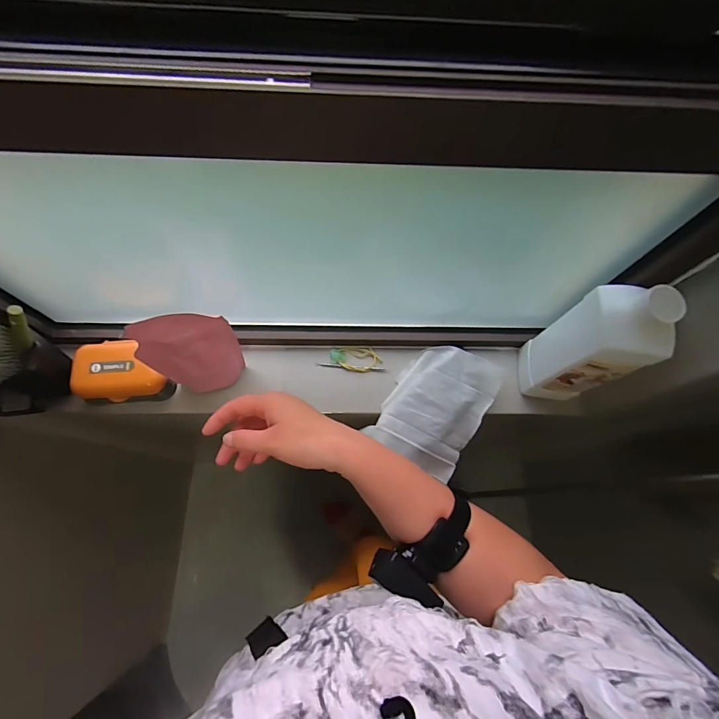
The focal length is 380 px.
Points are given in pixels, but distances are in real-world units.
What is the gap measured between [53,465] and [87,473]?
0.095 meters

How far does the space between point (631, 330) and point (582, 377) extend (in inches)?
4.33

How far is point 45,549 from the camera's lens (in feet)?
2.407

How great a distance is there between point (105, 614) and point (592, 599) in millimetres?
1148

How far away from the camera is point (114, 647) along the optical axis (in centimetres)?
98.3

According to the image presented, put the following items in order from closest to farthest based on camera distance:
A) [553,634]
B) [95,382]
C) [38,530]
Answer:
[553,634]
[95,382]
[38,530]

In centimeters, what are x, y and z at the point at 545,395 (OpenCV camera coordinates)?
(27.5, 5.4, 55.7)

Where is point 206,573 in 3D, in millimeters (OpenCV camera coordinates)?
(-553, 773, 1354)

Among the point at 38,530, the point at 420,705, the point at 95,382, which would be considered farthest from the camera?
the point at 38,530

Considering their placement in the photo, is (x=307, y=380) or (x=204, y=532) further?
(x=204, y=532)

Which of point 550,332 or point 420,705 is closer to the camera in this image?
point 420,705

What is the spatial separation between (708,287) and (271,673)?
51.7cm

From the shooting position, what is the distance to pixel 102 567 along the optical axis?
0.929 meters

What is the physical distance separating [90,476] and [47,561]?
16.6cm

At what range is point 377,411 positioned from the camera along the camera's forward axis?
54.7 centimetres

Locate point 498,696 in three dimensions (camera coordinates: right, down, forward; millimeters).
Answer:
(73, 177, 197)

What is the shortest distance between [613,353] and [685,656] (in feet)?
0.901

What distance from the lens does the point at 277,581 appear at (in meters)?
1.337

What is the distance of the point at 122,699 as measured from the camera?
101.6cm

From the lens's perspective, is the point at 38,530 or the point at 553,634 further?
the point at 38,530

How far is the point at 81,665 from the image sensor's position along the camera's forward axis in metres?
0.883

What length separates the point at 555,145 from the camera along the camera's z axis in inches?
16.19

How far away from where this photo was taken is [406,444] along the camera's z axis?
52.0cm
